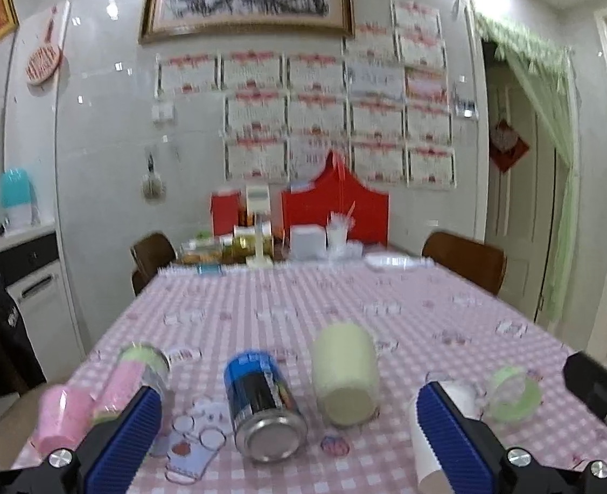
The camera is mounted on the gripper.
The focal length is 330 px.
whats closer to the camera point [530, 233] or point [456, 342] Answer: point [456, 342]
Along the viewing direction, how far away is point [179, 334]? (in centimeters) Roughly is fine. Just the number. Answer: 52
which of point [399, 395] and point [311, 426] does the camera see from farther away Answer: point [399, 395]
